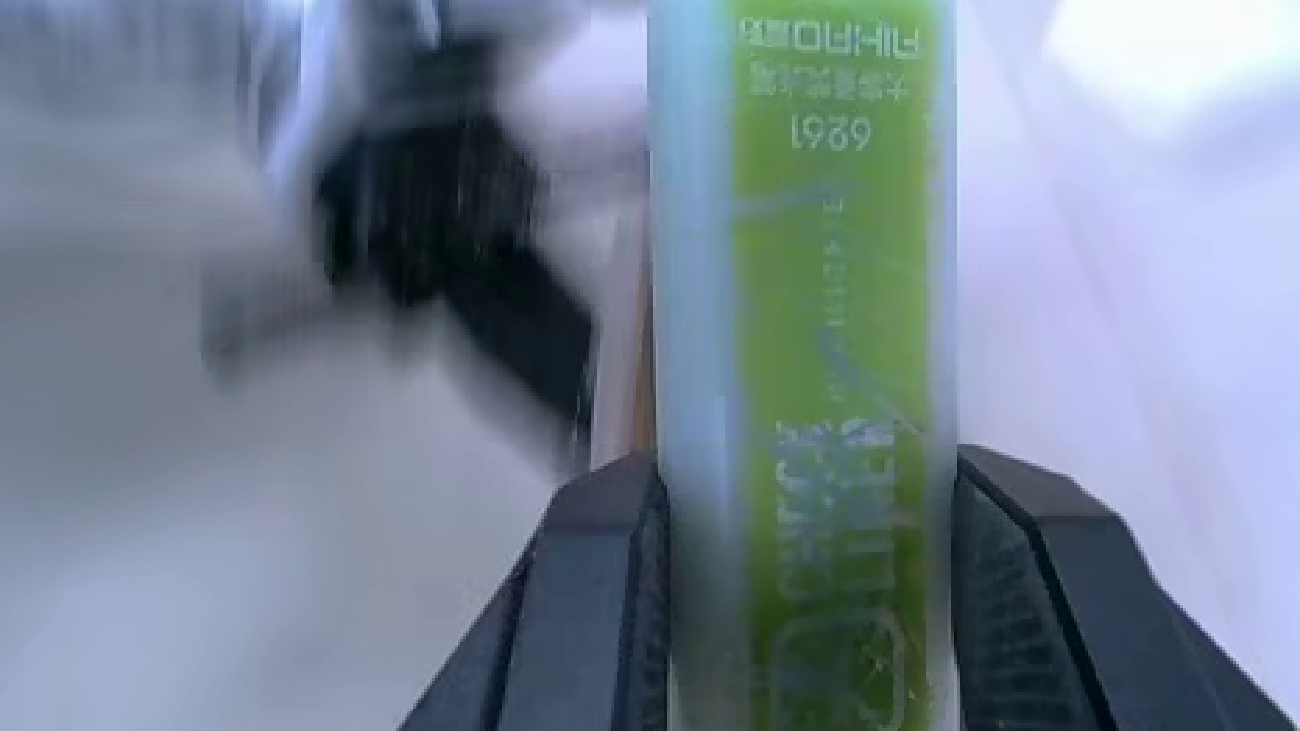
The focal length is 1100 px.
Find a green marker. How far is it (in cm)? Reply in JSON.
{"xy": [804, 48], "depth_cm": 9.0}
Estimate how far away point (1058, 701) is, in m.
0.068
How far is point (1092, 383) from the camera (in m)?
0.395
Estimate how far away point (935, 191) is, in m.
0.094
